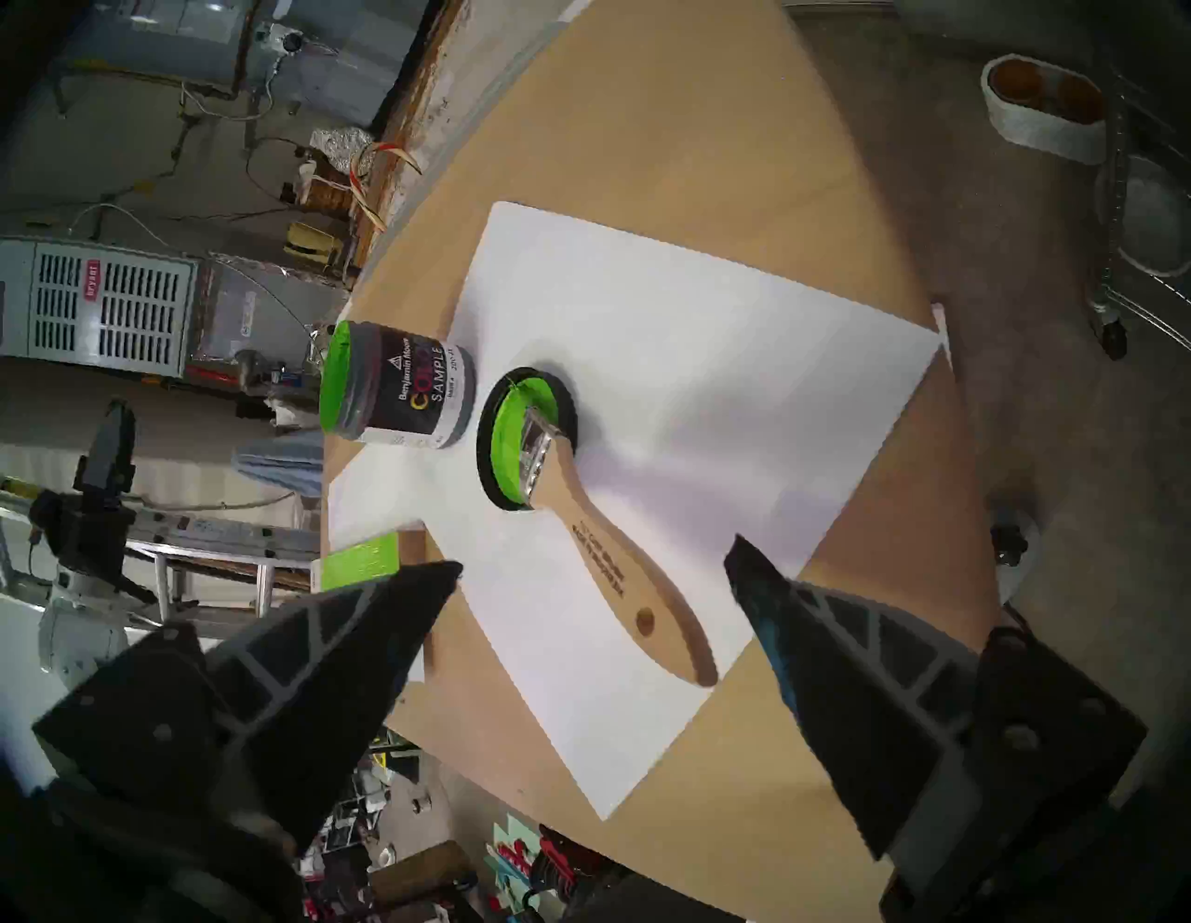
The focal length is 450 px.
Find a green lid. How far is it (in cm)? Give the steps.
Location: (337, 363)
Edges: (324, 431), (344, 321)
Apparent size = √((344 - 324)² + (431 - 321)²) = 112 px
True size ≈ 6.8 cm
Depth = focal length · true size / apparent size = 450 · 6.8 / 112 = 27.3 cm
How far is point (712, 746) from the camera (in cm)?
14.3
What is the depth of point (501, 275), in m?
0.276
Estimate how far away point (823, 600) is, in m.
0.083
